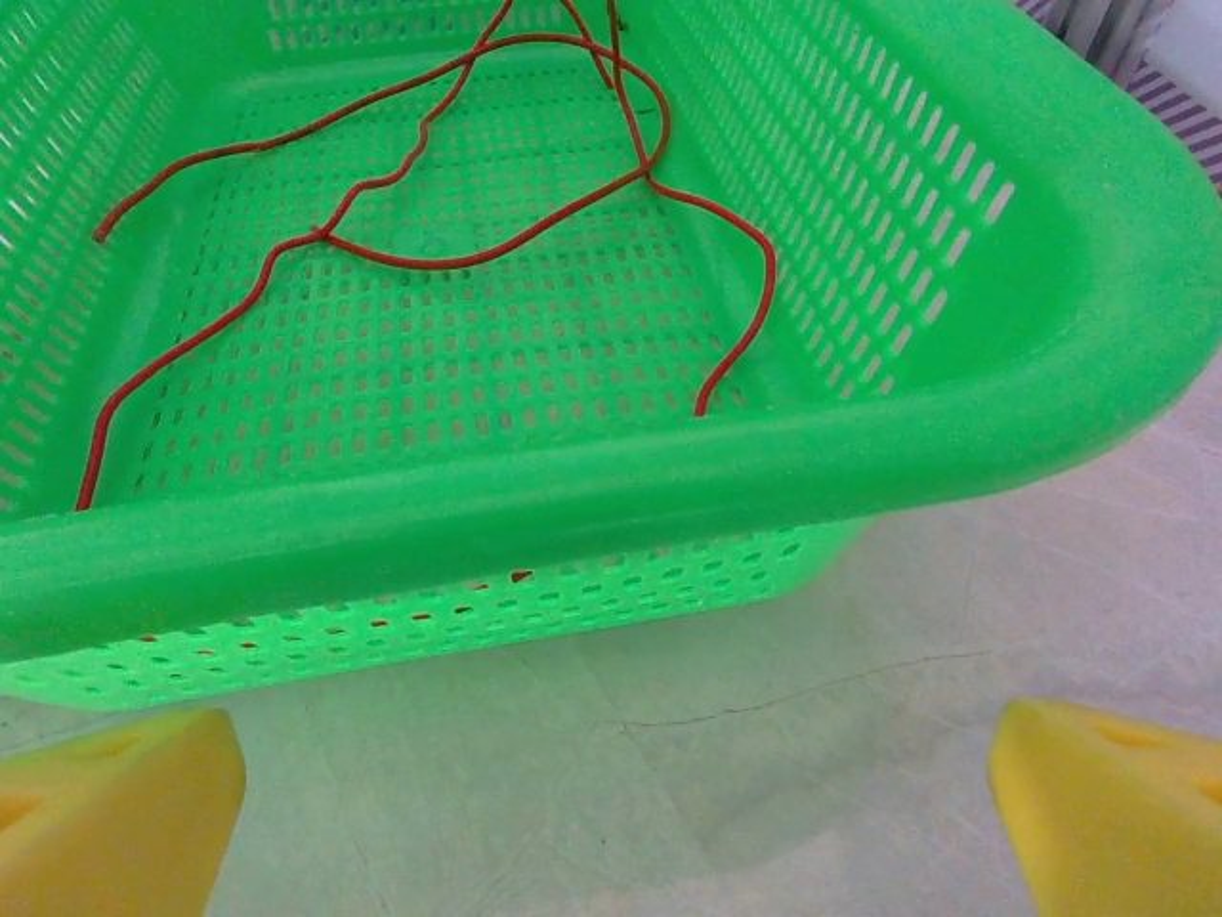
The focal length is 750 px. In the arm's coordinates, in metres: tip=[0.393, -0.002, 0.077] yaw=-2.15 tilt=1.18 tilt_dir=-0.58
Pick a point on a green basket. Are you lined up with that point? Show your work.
Green basket: at (573, 497)
Where the gripper would land, going straight down: (616, 871)
Gap right in the image ≈ -0.005 m
Gap up in the image ≈ 0.020 m
Image right, in the arm's axes = (cos(yaw), sin(yaw)) = (cos(-2.15), sin(-2.15)) = (-0.547, -0.837)
Image up, in the arm's axes = (-sin(yaw), cos(yaw)) = (0.837, -0.547)
Move = gap right × image right + gap up × image up = -0.005 × (-0.547, -0.837) + 0.020 × (0.837, -0.547) = (0.019, -0.007) m
Target = tip + move = (0.393, -0.002) + (0.019, -0.007) = (0.412, -0.009) m
Distance to move = √(0.019² + (-0.007)²) = 0.02025 m
Lined up (within 0.02 m)? 0.02025 ≥ 0.02, so no
